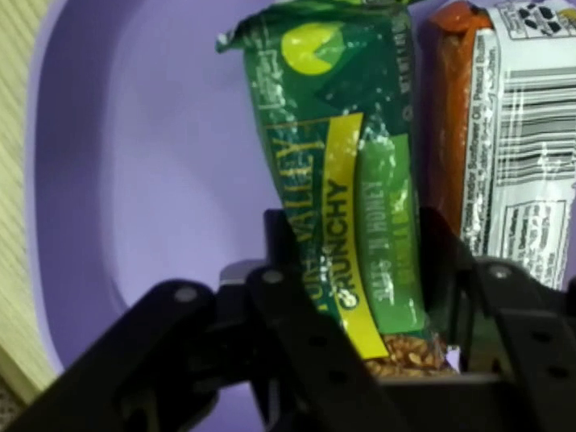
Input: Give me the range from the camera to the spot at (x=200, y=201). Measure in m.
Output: Approximately 0.198 m.
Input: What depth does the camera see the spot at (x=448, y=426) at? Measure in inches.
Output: 3.5 in or so.
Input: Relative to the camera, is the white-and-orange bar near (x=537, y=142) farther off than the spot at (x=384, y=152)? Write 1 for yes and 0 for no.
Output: 1
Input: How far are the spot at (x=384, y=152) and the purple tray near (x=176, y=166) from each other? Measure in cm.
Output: About 7.9 cm, straight-line.
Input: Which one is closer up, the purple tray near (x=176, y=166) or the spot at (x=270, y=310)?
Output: I'd say the spot at (x=270, y=310).
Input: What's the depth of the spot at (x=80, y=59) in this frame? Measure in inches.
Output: It's 6.6 in away.
